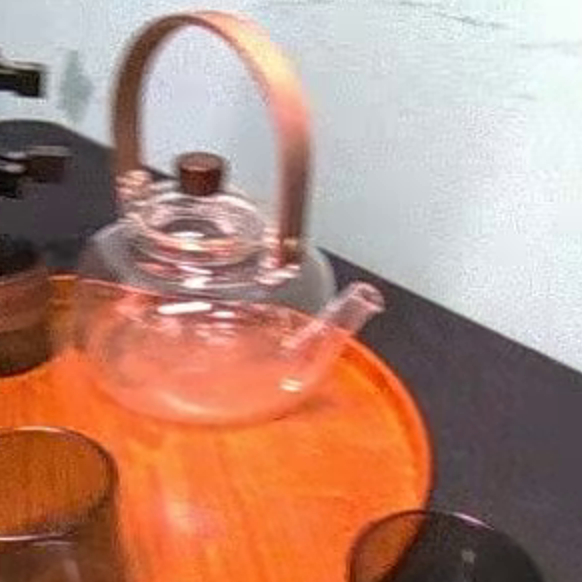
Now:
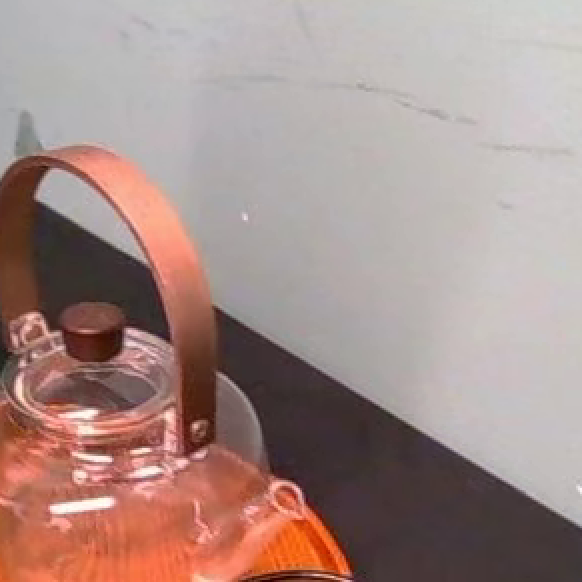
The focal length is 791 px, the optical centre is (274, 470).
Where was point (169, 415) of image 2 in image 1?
[262, 240]
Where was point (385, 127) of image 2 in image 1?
[425, 36]
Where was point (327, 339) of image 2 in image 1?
[363, 236]
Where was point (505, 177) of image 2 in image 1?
[531, 72]
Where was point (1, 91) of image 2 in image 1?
[48, 30]
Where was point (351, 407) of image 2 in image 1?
[386, 291]
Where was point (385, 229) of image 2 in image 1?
[422, 129]
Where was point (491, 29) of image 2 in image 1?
out of view
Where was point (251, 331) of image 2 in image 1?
hidden
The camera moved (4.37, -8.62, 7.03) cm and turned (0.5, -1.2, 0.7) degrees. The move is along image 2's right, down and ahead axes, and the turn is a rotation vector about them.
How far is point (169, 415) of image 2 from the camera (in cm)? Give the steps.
Same point in image 1: (262, 240)
Lens distortion: small
With the camera's turn undone = (262, 240) rotated by (-0.5, 1.2, -0.7) degrees = (276, 248)
Disparity in y = 248 - 415 = -167 px
Pixels from centre = 248 - 470 = -222 px
Depth = (focal length * move down - pixels from centre * move ahead) / disparity = (791 * (-8.62) - (-222) * 7.03) / (-167) = (-6818.42 - (-1560.66)) / (-167) = -5257.76 / (-167) = 31.5 cm
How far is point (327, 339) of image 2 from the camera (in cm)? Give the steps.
Same point in image 1: (363, 236)
Lens distortion: small
With the camera's turn undone = (363, 236) rotated by (-0.5, 1.2, -0.7) degrees = (377, 242)
Disparity in y = 242 - 339 = -97 px
Pixels from centre = 242 - 470 = -228 px
Depth = (focal length * move down - pixels from centre * move ahead) / disparity = (791 * (-8.62) - (-228) * 7.03) / (-97) = (-6818.42 - (-1602.84)) / (-97) = -5215.58 / (-97) = 53.8 cm
